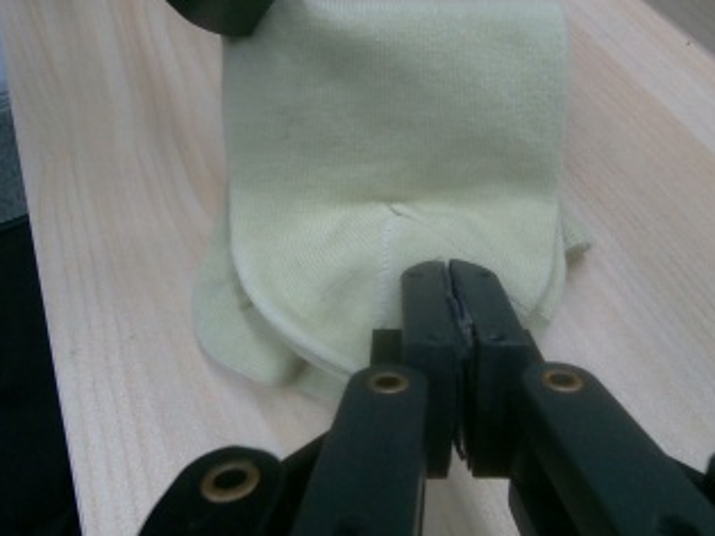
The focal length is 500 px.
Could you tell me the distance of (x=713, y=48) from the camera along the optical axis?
0.154 meters

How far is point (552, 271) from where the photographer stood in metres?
0.098

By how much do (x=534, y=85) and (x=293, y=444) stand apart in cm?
9.3

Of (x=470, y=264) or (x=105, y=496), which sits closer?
(x=470, y=264)

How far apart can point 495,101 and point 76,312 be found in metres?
0.125

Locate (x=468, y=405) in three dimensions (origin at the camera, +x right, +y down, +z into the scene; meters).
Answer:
(0.017, 0.021, 0.073)

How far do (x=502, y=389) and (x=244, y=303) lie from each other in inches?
2.36

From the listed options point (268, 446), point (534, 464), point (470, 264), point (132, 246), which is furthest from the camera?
point (132, 246)

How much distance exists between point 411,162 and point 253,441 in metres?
0.076

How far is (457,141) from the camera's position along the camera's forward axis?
9.5cm

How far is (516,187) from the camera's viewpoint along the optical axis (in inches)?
3.90

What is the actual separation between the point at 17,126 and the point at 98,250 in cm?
6.7

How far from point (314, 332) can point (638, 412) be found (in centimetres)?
7.8

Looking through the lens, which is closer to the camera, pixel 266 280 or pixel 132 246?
pixel 266 280

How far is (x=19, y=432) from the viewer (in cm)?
20.8

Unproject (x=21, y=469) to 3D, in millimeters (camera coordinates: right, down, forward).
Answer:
(-130, 78, 202)

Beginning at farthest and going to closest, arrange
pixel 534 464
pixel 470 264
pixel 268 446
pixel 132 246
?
pixel 132 246 → pixel 268 446 → pixel 470 264 → pixel 534 464

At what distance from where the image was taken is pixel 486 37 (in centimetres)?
8.9

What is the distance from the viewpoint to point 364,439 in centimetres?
5.6

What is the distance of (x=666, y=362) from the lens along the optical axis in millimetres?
113

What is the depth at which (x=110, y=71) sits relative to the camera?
0.187 m

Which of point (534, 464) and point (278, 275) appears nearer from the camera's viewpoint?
point (534, 464)

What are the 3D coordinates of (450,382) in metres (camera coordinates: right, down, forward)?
(0.013, 0.016, 0.070)
